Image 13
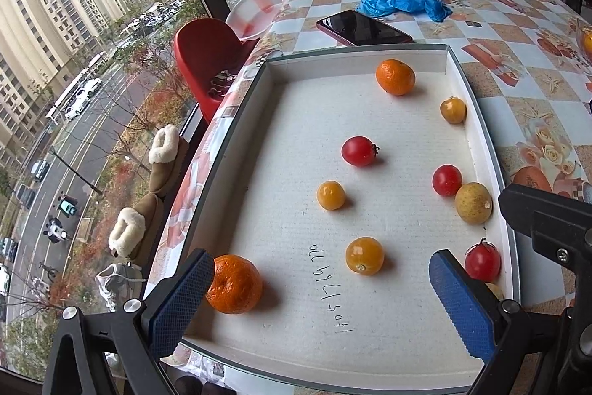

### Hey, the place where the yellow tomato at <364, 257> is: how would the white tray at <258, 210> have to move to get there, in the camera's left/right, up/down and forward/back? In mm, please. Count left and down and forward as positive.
(-74, 19, -59)

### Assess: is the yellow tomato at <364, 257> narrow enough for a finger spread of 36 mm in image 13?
Yes

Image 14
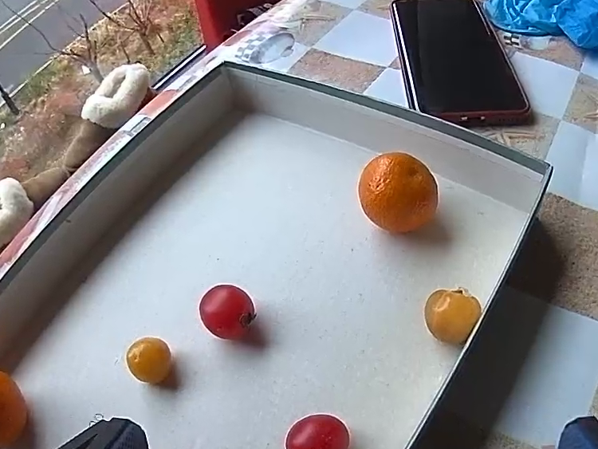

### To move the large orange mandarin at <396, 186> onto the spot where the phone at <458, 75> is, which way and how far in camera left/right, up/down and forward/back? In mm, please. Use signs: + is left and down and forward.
(-50, -93, 80)

